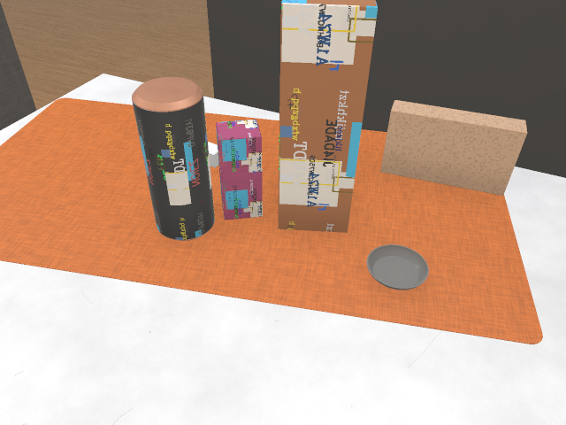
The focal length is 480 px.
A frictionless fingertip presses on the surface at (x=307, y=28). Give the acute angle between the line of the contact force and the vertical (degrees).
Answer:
90
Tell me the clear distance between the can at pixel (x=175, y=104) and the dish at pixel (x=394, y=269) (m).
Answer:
0.142
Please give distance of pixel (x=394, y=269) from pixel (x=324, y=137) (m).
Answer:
0.125
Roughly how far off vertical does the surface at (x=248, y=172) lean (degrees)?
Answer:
0
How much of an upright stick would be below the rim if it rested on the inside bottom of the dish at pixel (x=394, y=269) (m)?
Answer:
0.007
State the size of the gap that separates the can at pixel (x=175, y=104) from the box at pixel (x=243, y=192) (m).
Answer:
0.009
